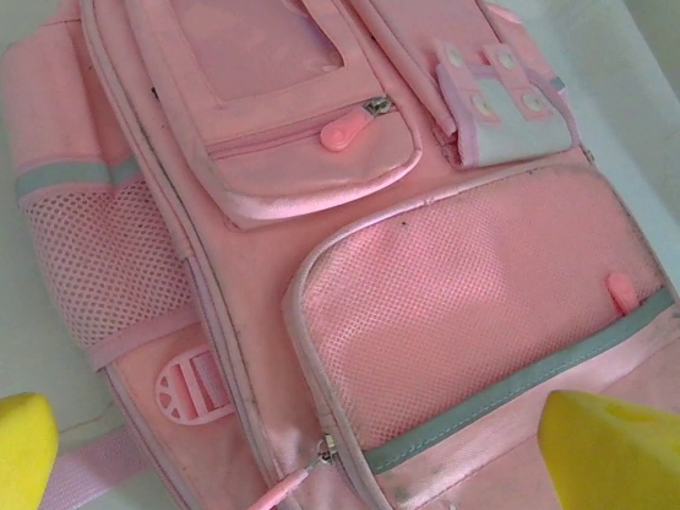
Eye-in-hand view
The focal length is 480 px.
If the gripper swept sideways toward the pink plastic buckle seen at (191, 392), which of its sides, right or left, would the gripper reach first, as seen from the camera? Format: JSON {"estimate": "right"}
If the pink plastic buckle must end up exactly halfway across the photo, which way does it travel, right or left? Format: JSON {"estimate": "right"}
